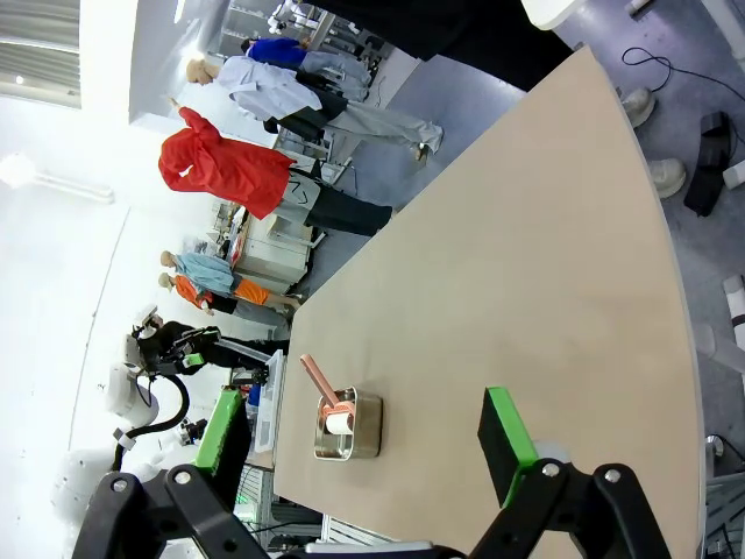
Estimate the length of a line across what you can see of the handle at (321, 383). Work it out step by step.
Physical span: about 10.7 cm
Endpoints: (304, 354), (334, 405)
Span in pixels = sqrt((334 - 304)^2 + (405 - 354)^2) = 59 px
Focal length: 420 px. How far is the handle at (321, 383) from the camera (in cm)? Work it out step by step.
Distance = focal length * physical span / span in pixels = 420 * 10.7 / 59 = 76.2 cm
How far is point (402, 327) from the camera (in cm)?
70.8
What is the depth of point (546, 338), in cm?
41.9
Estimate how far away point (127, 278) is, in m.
4.399
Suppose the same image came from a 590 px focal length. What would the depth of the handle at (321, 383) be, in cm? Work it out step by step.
Distance = focal length * physical span / span in pixels = 590 * 10.7 / 59 = 107.0 cm
